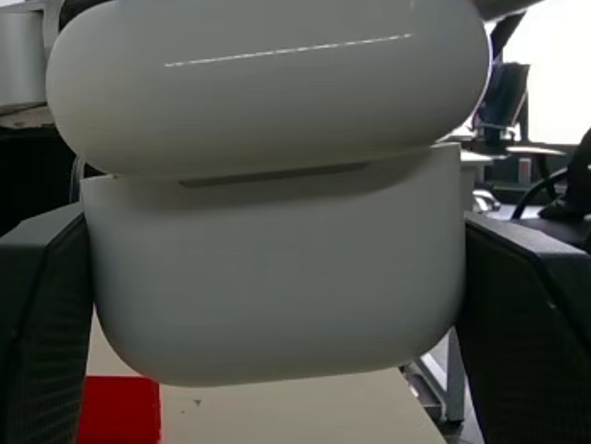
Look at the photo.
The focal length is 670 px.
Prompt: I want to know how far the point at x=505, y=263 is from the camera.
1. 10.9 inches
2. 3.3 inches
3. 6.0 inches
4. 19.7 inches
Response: 2

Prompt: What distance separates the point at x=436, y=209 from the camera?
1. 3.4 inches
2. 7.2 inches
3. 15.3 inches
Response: 1

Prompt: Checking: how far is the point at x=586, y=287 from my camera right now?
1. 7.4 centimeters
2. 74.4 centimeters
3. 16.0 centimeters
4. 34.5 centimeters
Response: 1

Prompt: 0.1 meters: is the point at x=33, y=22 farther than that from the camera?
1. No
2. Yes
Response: 2

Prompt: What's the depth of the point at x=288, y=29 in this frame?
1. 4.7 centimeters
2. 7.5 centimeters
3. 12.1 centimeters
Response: 2

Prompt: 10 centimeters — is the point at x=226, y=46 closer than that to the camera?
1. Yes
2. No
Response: 1

